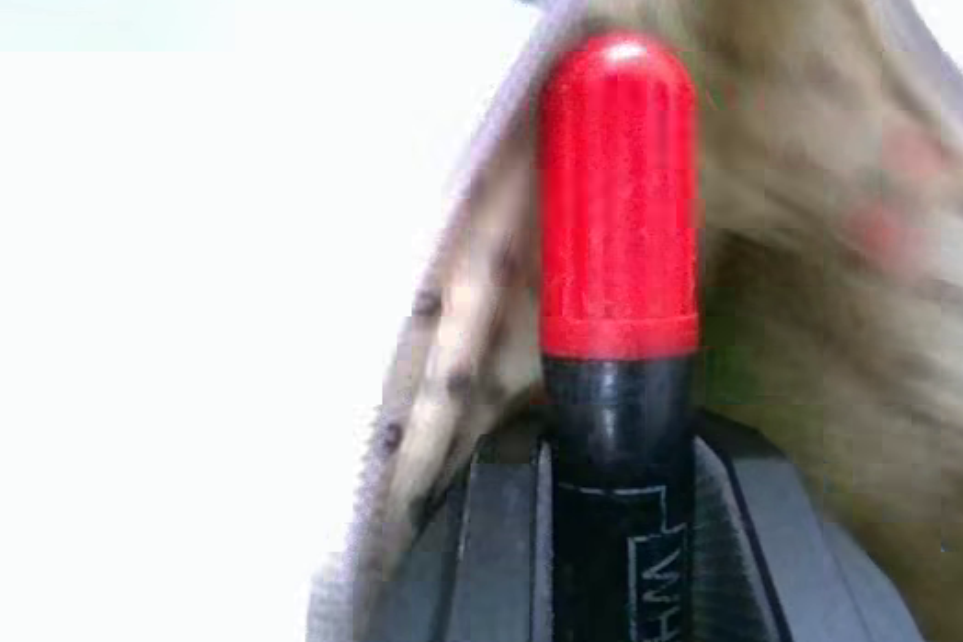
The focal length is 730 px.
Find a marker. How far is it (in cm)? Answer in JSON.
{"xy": [618, 190], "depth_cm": 8.2}
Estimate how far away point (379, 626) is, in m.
0.06
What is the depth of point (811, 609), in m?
0.06
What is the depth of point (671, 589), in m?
0.09
